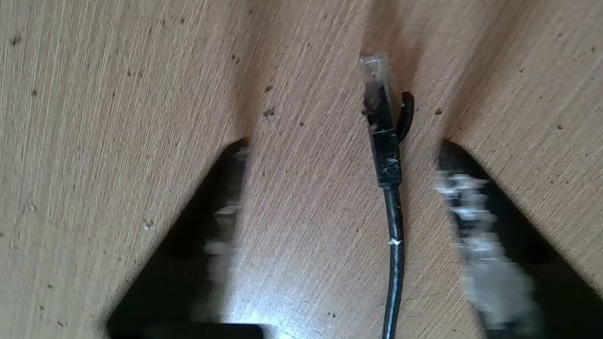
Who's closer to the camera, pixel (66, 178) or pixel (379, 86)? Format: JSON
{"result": "pixel (379, 86)"}

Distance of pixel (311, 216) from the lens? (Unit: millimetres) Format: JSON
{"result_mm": 139}

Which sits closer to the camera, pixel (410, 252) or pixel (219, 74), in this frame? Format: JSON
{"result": "pixel (219, 74)"}

